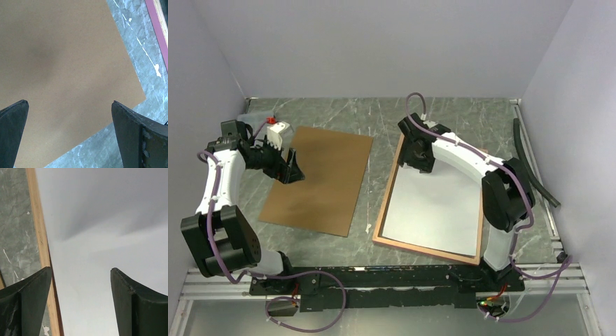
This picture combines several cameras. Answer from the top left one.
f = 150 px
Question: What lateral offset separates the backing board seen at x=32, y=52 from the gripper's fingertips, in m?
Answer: Left by 0.072 m.

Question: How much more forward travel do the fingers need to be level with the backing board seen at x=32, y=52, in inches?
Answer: Roughly 5.2 in.

